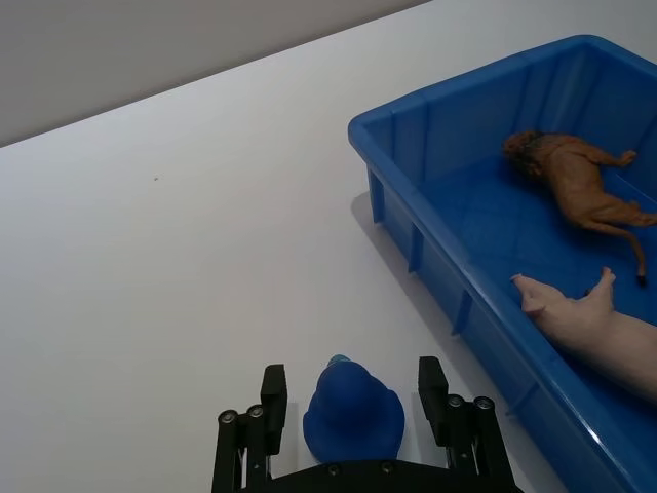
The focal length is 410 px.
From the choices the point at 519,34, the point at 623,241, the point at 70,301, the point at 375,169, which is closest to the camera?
the point at 375,169

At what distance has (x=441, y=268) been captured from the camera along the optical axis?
0.20 metres

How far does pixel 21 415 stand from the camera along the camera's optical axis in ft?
0.72

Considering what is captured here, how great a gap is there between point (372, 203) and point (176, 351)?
145 mm

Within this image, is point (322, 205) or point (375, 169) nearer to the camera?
point (375, 169)

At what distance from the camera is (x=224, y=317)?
24.1 cm

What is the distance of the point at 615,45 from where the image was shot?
0.24 meters

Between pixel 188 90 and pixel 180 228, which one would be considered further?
pixel 188 90

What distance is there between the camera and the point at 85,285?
26.9 centimetres

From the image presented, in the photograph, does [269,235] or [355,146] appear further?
[269,235]

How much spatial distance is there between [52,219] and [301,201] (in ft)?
0.65

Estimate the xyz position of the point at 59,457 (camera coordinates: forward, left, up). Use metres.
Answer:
(0.203, 0.137, -0.110)

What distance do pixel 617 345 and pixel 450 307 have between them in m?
0.07

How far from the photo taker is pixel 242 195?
11.95 inches

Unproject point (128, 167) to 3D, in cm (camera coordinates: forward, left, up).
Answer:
(34.2, 17.1, 6.1)

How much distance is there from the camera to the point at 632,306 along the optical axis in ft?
0.69

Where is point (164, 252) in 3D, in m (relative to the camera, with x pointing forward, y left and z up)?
(0.279, 0.114, -0.008)

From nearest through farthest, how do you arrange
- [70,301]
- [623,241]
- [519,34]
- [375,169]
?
1. [375,169]
2. [623,241]
3. [70,301]
4. [519,34]

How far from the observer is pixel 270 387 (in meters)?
0.17

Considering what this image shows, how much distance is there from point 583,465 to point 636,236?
15.1 cm

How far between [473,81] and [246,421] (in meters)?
0.22

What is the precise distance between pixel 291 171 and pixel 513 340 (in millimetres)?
218

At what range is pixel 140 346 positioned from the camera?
0.24 meters
